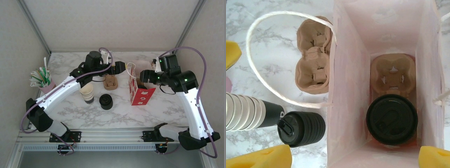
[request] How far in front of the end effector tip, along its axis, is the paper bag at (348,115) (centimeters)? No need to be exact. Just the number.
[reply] 13
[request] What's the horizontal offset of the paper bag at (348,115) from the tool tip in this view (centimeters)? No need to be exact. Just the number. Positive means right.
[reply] -1
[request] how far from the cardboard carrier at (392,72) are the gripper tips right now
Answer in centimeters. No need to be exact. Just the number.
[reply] 35
